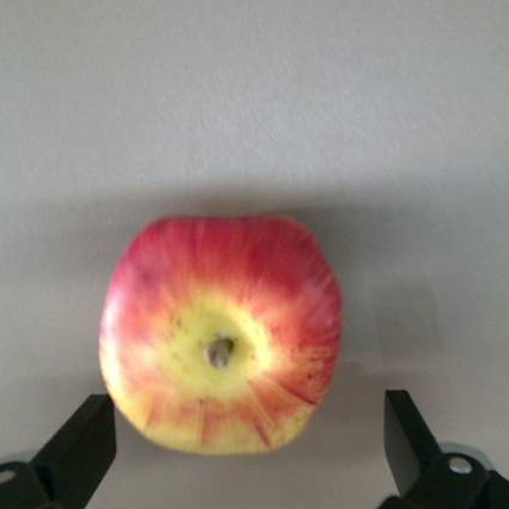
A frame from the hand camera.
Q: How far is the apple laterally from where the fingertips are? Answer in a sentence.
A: I need to move sideways to line up with the apple, and the move is 0.005m left.
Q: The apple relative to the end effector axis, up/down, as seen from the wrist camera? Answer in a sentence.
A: Looking through the wrist camera, the vertical separation between the gripper's forward line and the apple is 0.040m up.
